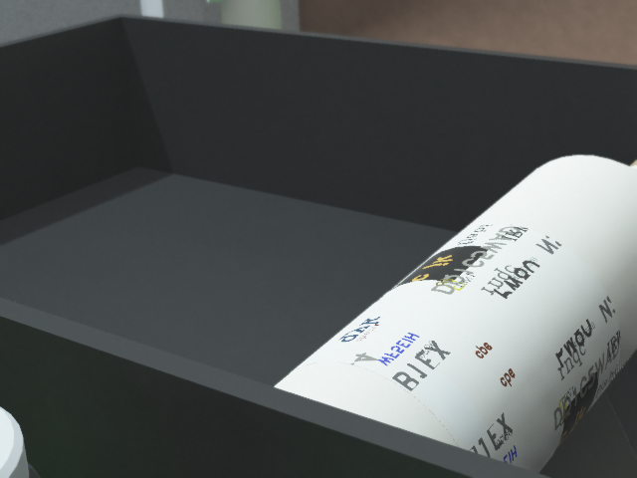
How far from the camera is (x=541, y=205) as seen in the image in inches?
18.50

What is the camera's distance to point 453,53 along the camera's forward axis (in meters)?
0.686

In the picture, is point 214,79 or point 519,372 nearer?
point 519,372

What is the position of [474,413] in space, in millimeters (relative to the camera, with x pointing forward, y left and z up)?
(372, -51, -57)

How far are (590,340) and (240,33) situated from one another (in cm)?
42.5

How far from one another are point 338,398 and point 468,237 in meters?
0.122

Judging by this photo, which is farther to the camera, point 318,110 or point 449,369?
point 318,110

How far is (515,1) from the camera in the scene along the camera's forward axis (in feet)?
13.388

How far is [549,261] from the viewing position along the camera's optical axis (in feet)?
1.431

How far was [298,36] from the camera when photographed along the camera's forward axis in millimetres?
752

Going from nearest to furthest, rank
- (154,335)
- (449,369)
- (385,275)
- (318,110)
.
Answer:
(449,369)
(154,335)
(385,275)
(318,110)

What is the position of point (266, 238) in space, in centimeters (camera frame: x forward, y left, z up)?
(73.3, 3.4, 0.0)

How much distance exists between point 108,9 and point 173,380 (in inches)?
156.94

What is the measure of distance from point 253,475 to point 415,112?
0.435 meters

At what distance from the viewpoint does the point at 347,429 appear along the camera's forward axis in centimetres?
28.9

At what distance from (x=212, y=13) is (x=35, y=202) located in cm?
379.9

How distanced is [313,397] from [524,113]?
356mm

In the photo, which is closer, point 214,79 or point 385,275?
point 385,275

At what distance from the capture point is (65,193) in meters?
0.832

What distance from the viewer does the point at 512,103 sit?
0.673 m

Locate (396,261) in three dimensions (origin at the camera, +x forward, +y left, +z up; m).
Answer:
(0.687, -0.047, -0.014)

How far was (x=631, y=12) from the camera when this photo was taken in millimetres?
3778

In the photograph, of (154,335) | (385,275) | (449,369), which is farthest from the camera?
(385,275)
